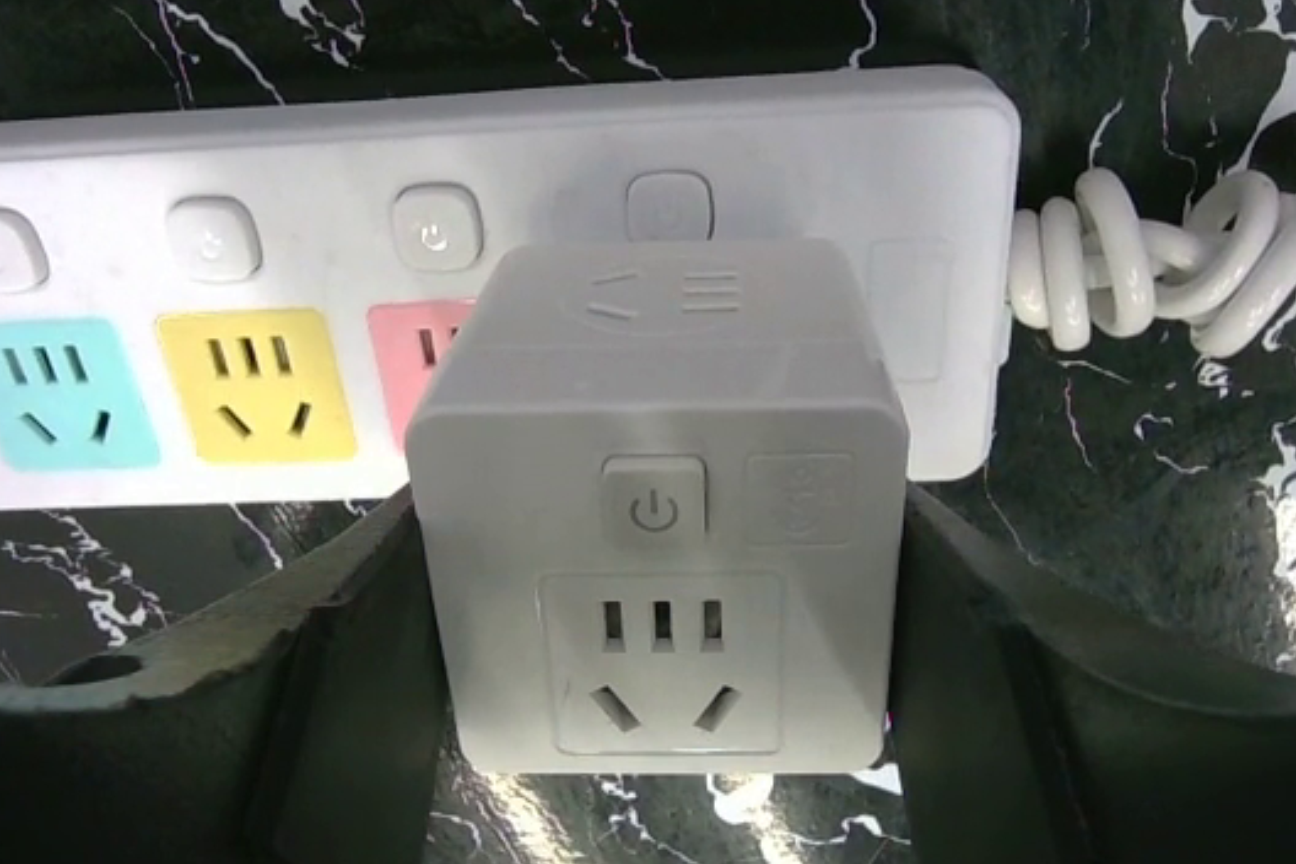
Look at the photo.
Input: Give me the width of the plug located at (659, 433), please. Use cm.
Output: 5.8cm
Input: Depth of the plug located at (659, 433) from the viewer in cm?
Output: 11.1cm
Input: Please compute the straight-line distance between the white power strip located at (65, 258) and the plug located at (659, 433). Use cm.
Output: 13.3cm
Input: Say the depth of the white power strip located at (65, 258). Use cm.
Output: 17.8cm
